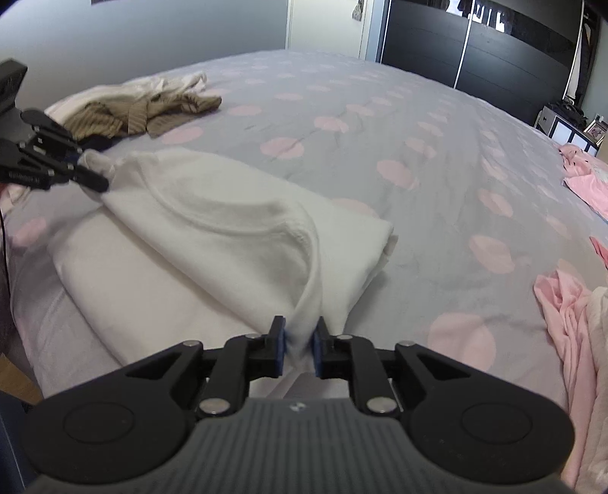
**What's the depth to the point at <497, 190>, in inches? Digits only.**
16.2

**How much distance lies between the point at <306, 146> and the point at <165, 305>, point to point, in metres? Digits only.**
0.332

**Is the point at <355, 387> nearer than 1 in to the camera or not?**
no

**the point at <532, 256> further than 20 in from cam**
no

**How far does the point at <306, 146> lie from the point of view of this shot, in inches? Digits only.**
16.6

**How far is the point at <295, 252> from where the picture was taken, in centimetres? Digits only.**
16.5

